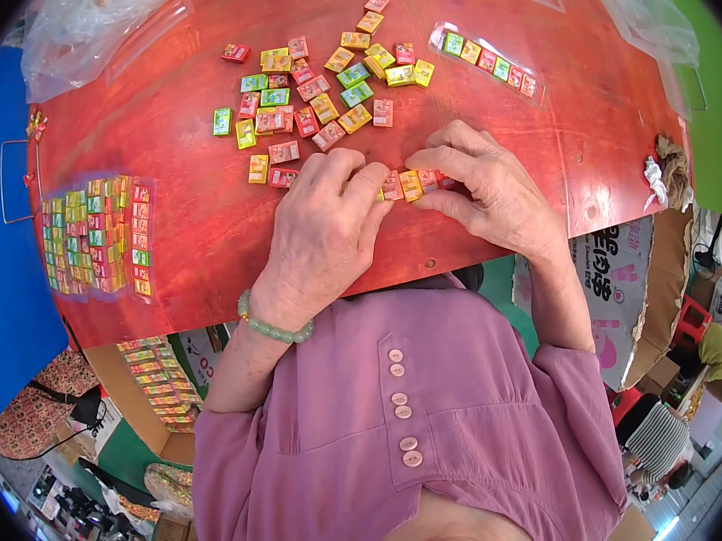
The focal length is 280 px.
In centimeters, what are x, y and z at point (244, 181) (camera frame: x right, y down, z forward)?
(-10.6, -8.0, 22.9)

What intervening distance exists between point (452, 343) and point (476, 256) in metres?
0.09

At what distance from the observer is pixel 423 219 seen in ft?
0.82

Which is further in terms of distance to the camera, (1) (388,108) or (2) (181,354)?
(2) (181,354)

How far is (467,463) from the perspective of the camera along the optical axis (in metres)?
0.14

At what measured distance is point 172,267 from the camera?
0.25 metres

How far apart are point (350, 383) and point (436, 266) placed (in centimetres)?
13.5

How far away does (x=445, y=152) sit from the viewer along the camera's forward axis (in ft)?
0.61

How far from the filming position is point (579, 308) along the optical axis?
0.23 metres

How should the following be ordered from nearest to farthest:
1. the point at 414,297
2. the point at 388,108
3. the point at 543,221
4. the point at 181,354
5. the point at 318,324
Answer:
the point at 543,221
the point at 388,108
the point at 318,324
the point at 414,297
the point at 181,354

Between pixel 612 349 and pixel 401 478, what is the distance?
747 millimetres

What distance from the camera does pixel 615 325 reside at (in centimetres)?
48.5

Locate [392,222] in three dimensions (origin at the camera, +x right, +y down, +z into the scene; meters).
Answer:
(0.028, -0.043, 0.249)

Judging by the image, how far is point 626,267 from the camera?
42.7 cm

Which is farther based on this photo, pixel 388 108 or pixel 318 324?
pixel 318 324

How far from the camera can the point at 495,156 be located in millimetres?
178

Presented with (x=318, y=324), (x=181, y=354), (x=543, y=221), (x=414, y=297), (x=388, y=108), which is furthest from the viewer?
(x=181, y=354)

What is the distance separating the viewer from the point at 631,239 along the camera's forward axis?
39.5cm

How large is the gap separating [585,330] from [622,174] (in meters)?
0.23

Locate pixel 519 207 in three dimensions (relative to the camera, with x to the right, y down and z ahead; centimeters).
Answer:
(11.7, -4.6, 17.8)

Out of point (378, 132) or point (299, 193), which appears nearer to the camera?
point (299, 193)

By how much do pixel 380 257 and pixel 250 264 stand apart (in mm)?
124

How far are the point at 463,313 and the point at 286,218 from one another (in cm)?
18.6
